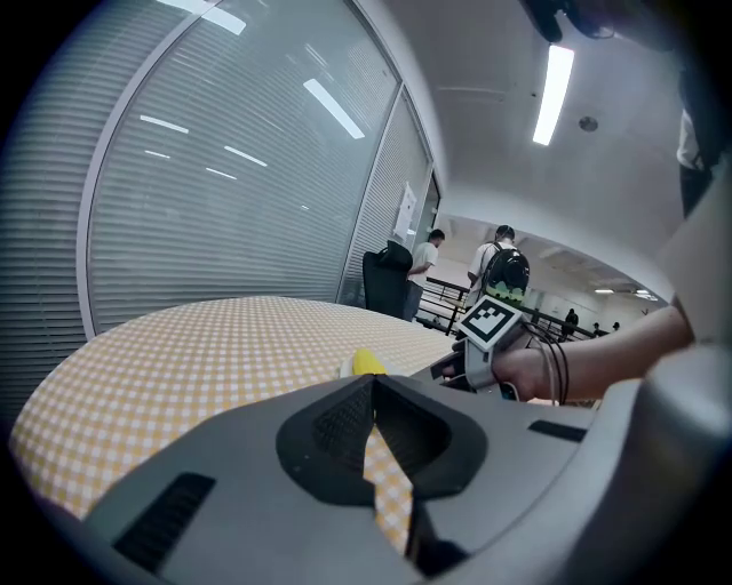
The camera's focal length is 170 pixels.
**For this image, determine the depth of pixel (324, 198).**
726 mm, roughly.

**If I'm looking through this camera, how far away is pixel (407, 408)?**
I'd say 76 mm.

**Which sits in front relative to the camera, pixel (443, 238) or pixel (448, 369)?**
Pixel (448, 369) is closer to the camera.

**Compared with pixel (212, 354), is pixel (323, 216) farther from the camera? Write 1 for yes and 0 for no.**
1

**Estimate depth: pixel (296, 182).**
Around 583 mm.

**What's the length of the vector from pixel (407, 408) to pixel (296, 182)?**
Best guess: 767 mm.

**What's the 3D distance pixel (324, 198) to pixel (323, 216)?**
My estimate is 85 mm.

